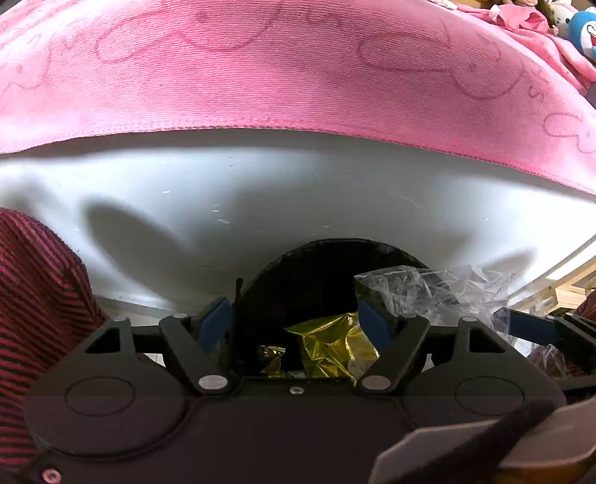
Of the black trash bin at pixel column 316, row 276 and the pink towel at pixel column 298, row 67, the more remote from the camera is the black trash bin.
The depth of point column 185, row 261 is 15 inches.
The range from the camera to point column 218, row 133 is 8 inches.
